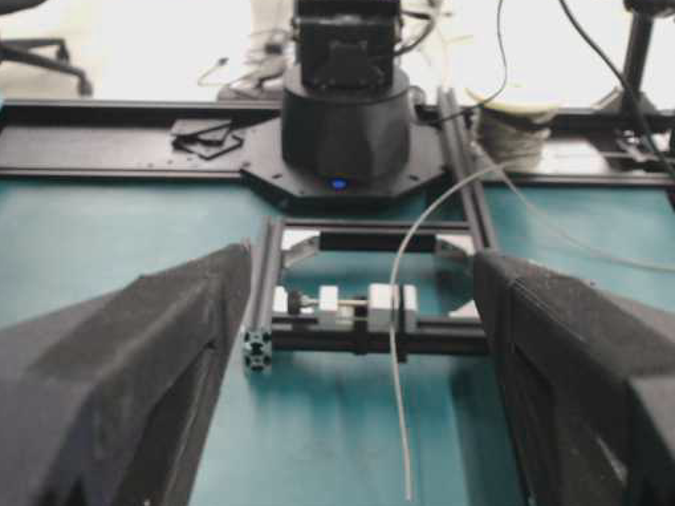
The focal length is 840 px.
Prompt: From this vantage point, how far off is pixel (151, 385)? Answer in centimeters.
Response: It's roughly 10.7 cm from the lens.

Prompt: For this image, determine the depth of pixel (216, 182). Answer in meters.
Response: Estimated at 0.822 m.

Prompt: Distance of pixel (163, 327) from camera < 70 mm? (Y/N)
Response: N

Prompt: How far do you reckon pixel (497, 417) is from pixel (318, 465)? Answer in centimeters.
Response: roughly 12.3 cm

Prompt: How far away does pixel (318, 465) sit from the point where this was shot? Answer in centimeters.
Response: That's 51.4 cm.

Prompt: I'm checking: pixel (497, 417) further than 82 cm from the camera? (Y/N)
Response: N

